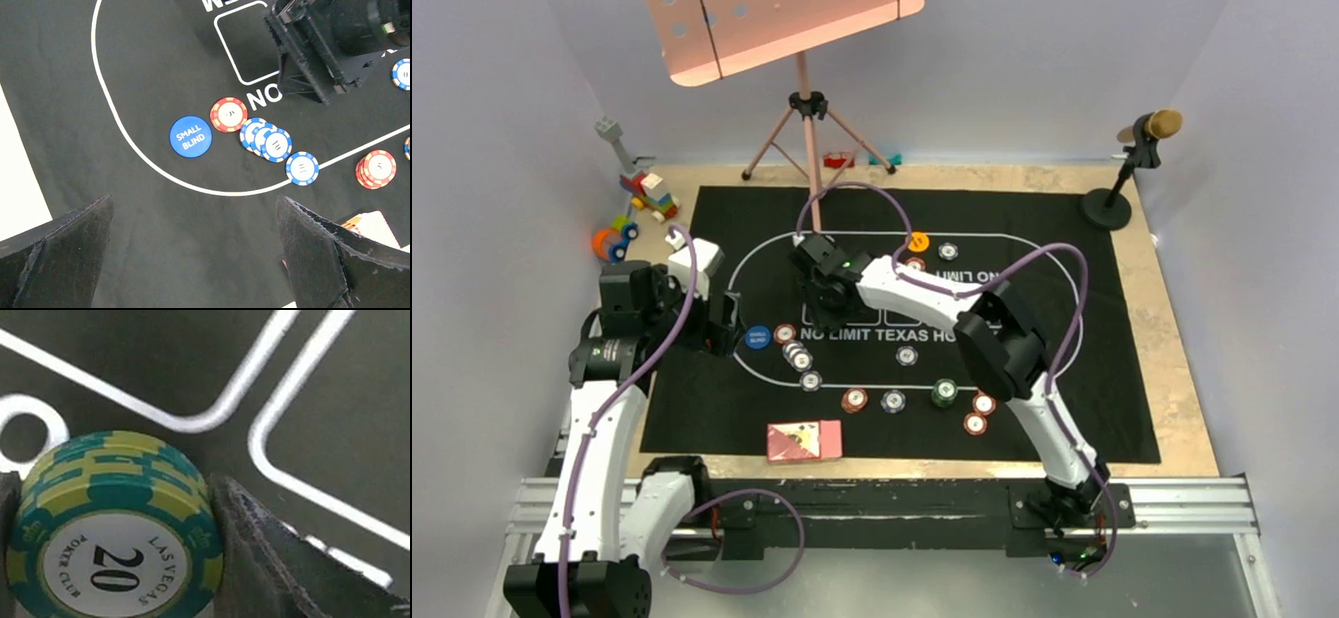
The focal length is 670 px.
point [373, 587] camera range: 0.091 m.
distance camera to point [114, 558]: 0.131 m.
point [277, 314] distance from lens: 0.146 m.
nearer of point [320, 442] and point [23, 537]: Point [23, 537].
